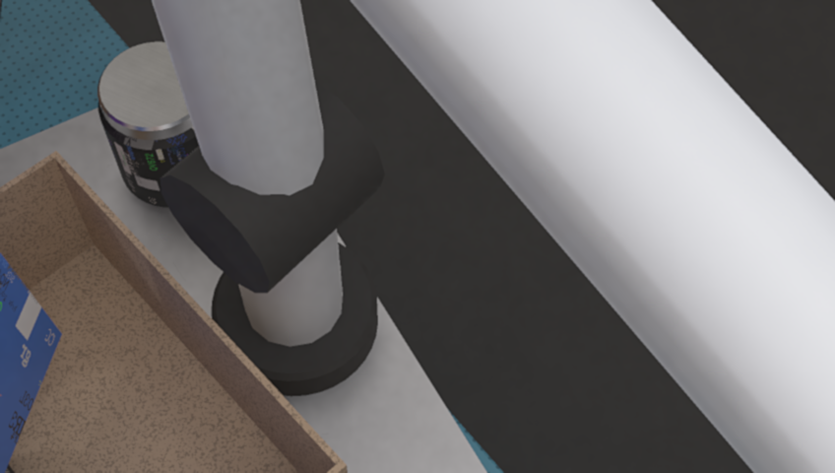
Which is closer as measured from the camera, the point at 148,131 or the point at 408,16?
the point at 408,16

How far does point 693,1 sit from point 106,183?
1.19m

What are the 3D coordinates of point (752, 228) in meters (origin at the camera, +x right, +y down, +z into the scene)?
(0.090, -0.002, 0.314)

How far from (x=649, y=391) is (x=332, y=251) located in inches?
33.65

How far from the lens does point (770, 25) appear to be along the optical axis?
1.81 metres

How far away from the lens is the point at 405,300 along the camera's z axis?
1561 mm

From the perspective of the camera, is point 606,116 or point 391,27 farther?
point 391,27

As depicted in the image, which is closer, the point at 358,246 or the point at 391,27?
the point at 391,27

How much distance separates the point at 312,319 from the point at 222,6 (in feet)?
1.01

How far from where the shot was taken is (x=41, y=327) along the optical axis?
0.74 meters

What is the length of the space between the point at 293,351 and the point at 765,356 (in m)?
0.53

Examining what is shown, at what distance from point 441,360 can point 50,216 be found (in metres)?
0.77

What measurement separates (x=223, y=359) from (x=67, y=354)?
15.1cm

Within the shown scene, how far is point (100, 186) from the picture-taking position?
3.010 feet

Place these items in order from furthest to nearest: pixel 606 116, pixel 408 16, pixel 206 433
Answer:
pixel 206 433 → pixel 408 16 → pixel 606 116

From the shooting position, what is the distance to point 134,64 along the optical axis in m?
0.85

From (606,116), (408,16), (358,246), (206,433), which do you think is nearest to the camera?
(606,116)

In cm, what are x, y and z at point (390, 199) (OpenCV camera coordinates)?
(-3.8, -5.2, 164.1)

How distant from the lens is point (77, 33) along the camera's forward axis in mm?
996

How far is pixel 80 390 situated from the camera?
32.56 inches

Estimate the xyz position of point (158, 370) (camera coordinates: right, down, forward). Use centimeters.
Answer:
(-18.6, 9.6, 83.6)

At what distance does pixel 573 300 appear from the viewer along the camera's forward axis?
1.56 meters

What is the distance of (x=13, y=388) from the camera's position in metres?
0.72
